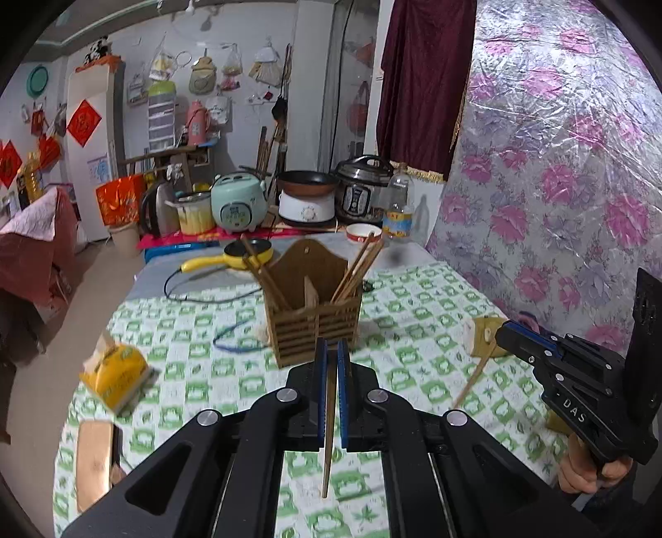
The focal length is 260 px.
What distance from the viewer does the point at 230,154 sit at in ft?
6.748

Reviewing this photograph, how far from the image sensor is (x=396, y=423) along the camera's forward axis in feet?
0.221

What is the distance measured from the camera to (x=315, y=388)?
0.284ft

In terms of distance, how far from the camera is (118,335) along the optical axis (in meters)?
0.416

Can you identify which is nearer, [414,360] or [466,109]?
[414,360]

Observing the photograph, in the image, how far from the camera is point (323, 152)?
7.216ft

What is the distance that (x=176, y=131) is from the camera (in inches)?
60.95

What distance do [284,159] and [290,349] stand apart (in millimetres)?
2163

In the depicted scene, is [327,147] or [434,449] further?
[327,147]

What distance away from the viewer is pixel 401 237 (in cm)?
89.9

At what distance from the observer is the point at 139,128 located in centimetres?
151.6

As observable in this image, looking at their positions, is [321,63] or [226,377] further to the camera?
[321,63]

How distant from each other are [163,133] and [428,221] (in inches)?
79.50

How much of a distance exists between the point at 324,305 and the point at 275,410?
30.4 centimetres

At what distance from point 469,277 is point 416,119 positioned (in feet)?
2.181

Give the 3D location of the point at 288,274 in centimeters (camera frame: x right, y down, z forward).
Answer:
(-6.9, -1.2, 39.3)

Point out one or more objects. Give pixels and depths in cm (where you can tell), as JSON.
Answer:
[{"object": "blue cable", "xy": [236, 349]}, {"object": "green-checked desk", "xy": [198, 323], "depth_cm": 48.4}, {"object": "yellow tissue box", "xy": [113, 370]}, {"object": "wooden chopstick holder", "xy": [314, 326], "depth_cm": 39.1}]

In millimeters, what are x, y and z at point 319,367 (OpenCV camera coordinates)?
(-5, 34, 99)
